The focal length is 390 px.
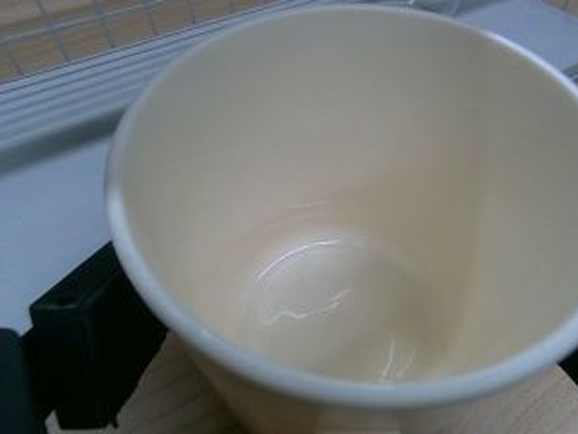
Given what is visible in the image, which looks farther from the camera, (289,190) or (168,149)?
(289,190)

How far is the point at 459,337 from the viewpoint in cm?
10.1

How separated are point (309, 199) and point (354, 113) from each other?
0.035m

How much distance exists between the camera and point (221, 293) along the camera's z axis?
0.118m

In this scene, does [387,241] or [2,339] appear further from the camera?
[387,241]

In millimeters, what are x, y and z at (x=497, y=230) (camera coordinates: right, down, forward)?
(50, 3, 92)

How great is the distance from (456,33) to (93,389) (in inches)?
4.07

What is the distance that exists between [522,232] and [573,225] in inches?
0.55

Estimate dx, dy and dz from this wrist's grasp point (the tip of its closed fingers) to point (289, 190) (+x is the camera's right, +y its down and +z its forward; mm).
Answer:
(-14, -16, 12)

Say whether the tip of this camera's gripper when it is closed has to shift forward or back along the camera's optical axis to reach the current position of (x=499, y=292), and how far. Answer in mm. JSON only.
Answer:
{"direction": "back", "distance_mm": 25}

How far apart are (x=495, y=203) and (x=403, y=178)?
3.1cm

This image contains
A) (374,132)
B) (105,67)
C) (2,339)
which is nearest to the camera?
(2,339)

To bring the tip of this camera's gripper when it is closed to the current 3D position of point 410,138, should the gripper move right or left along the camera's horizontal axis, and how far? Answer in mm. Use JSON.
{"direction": "right", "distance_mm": 20}

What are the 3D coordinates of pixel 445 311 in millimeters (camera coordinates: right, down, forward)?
(46, 28, 113)

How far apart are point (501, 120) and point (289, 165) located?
0.058 meters

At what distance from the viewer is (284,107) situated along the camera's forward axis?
0.336 ft

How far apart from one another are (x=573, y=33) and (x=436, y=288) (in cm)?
21.7

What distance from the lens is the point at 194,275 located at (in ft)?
0.323

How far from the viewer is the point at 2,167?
175mm

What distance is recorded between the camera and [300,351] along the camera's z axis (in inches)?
4.53

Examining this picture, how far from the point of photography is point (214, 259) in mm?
108

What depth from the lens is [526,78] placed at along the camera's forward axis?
0.081 meters

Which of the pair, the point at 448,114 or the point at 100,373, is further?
the point at 448,114

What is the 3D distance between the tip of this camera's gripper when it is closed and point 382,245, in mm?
32

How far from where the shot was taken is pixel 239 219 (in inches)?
4.57

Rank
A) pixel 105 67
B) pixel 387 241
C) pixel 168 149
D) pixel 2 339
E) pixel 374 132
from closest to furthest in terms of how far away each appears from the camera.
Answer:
pixel 2 339, pixel 168 149, pixel 374 132, pixel 387 241, pixel 105 67

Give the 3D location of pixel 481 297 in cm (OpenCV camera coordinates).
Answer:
(4.8, 2.0, 9.5)
